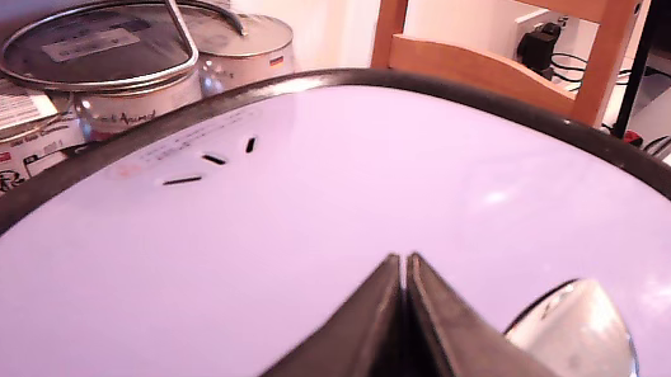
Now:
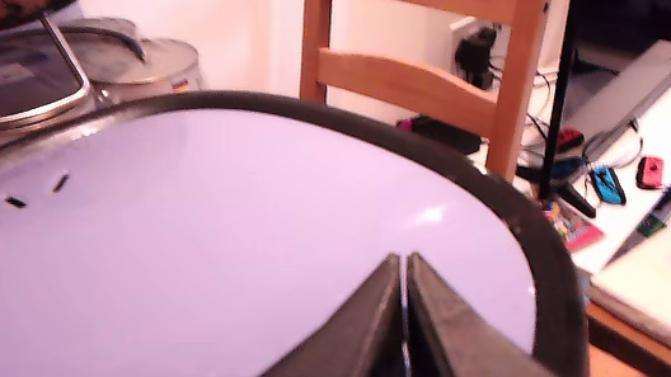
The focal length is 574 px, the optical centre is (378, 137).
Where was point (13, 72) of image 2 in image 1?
[121, 38]
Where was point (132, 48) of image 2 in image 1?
[231, 23]
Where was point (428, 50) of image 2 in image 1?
[492, 42]
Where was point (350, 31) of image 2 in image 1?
[420, 18]
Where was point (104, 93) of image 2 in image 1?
[208, 63]
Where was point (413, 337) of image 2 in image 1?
on the gripper
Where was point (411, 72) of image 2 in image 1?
[486, 64]
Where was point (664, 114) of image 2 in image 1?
out of view
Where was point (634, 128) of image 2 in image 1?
out of view
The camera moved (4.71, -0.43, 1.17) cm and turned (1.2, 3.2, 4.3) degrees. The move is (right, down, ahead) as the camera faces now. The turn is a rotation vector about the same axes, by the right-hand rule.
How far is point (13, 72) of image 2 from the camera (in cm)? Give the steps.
Match in image 1: (121, 38)
Lens distortion: small
Corrected for the turn = (121, 38) rotated by (-1.2, -3.2, -4.3) degrees = (76, 69)
Parallax in x = 76 - 13 = 63 px
Pixels from centre = 76 - 378 = -302 px
Depth = (focal length · move right - pixels from centre · move ahead) / parallax = (574 · 4.71 - (-302) · 1.17) / 63 = (2703.54 - (-353.34)) / 63 = 3056.88 / 63 = 48.5 cm
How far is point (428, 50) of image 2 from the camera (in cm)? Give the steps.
Match in image 1: (492, 42)
Lens distortion: small
Corrected for the turn = (492, 42) rotated by (-1.2, -3.2, -4.3) degrees = (452, 48)
Parallax in x = 452 - 428 = 24 px
Pixels from centre = 452 - 378 = 74 px
Depth = (focal length · move right - pixels from centre · move ahead) / parallax = (574 · 4.71 - 74 · 1.17) / 24 = (2703.54 - 86.58) / 24 = 2616.96 / 24 = 109.0 cm
